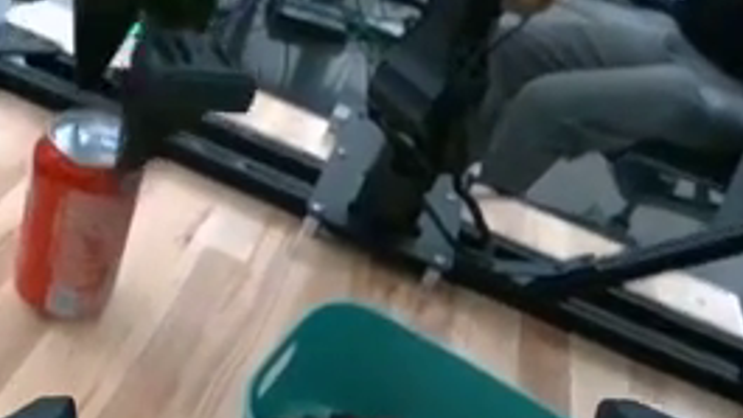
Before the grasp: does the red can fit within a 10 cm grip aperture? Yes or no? Yes.
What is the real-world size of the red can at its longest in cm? Approximately 13.3 cm.
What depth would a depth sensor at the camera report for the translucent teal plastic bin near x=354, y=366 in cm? Approximately 56.8 cm.
